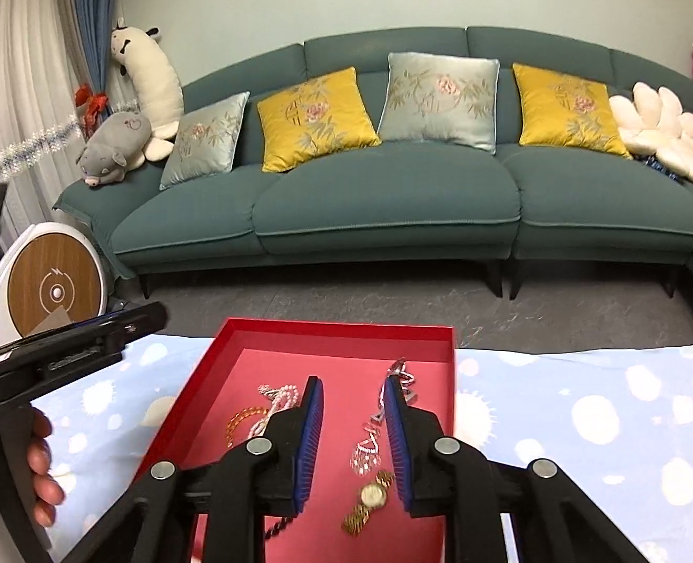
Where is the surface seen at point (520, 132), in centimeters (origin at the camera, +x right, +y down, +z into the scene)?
(61.2, -54.3, 95.0)

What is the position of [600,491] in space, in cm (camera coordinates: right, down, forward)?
(20.2, 16.3, 15.5)

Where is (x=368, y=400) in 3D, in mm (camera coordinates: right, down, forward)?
(20, 110, 285)

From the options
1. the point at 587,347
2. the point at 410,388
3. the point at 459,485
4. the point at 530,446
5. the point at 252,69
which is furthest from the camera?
the point at 252,69

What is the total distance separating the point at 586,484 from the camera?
165mm

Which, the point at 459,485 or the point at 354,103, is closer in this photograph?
the point at 459,485

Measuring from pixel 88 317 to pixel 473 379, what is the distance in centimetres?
135.4

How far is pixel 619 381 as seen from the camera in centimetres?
22.7

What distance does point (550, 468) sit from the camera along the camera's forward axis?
5.9 cm

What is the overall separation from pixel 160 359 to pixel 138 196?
114.0 centimetres

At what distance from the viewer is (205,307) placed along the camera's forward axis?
1.153 meters

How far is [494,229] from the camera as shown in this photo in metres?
0.724

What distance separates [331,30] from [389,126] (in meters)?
0.651

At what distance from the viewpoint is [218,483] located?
6.0 cm

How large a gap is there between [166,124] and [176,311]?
3.226 ft

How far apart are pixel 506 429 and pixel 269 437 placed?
229 mm

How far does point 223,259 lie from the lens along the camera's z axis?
980 millimetres

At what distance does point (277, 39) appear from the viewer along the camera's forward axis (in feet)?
3.999

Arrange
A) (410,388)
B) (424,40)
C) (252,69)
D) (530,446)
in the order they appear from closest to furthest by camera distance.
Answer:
(530,446)
(410,388)
(424,40)
(252,69)

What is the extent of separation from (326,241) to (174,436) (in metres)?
0.646

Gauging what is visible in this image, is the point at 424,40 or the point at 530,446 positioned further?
the point at 424,40

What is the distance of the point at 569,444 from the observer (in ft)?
0.652
